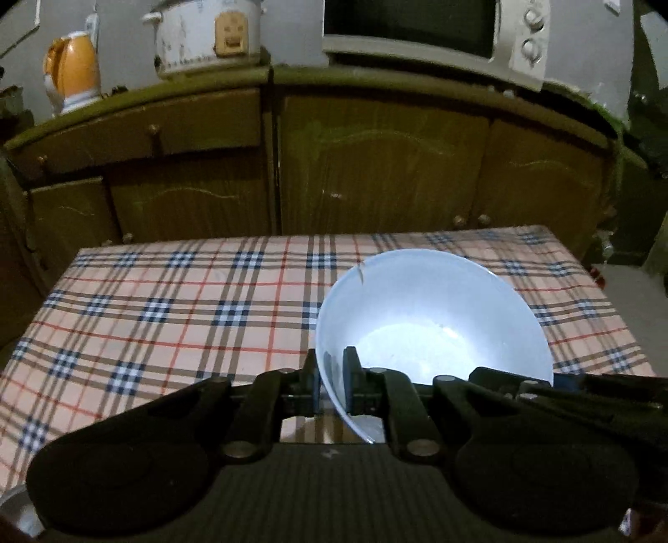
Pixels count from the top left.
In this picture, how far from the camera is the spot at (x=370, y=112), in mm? roughly 436 millimetres
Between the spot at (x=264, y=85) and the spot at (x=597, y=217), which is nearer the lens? the spot at (x=264, y=85)
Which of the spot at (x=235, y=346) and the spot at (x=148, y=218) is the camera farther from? the spot at (x=148, y=218)
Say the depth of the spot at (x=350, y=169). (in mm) roughly 499 millimetres
